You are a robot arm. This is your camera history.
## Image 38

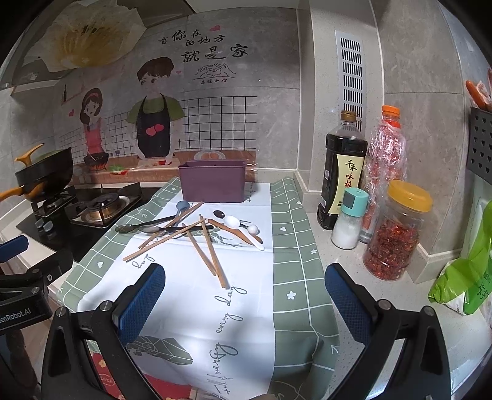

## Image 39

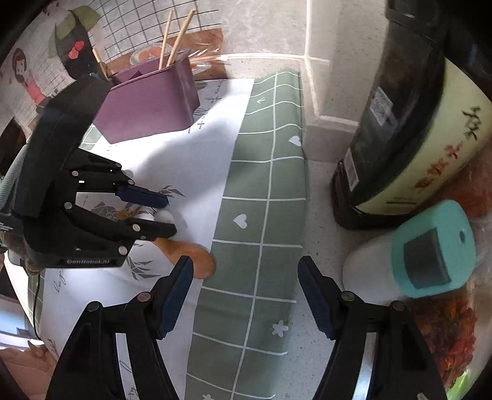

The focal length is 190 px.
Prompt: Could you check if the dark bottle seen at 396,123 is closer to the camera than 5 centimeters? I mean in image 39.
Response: No

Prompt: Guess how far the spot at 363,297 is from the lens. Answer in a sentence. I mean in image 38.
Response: I'd say 6.8 centimeters.

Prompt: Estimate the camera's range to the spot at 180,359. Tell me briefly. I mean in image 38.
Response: About 15.4 centimeters.

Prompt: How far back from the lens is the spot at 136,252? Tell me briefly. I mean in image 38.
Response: 31.9 centimeters or so.

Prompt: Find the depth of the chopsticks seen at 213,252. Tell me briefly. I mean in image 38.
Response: Roughly 33.1 centimeters from the viewpoint.

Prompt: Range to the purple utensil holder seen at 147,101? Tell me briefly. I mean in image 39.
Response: Roughly 19.7 centimeters from the viewpoint.

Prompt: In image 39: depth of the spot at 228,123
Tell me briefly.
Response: Maybe 25.0 centimeters.

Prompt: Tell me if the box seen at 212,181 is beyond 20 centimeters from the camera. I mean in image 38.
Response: Yes

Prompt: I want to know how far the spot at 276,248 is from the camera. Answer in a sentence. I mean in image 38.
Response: I'd say 34.9 centimeters.

